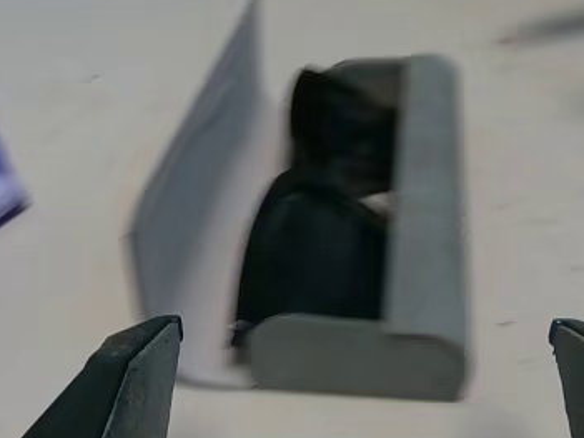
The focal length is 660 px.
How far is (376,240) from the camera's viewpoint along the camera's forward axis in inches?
7.38

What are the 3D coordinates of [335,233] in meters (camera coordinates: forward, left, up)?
(0.188, -0.013, -0.004)

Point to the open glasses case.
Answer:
(421, 228)

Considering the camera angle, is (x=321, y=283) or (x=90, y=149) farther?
(x=90, y=149)

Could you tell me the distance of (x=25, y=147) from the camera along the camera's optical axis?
0.982 feet

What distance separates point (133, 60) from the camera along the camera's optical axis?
1.182 ft

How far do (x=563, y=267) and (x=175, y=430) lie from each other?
0.123m

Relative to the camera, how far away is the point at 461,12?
35.6 cm

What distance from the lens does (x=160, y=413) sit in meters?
0.106

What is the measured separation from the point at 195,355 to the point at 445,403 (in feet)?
0.232

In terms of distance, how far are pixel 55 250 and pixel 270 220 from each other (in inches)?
3.58

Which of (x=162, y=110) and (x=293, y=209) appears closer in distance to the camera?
(x=293, y=209)

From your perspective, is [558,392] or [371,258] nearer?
[558,392]

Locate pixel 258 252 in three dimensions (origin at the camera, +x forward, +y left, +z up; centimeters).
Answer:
(18.4, 0.9, -0.9)

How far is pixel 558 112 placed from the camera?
267 mm

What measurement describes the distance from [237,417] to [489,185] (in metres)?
0.125

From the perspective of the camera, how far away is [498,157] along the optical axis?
247 mm

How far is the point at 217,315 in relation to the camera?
0.198 meters
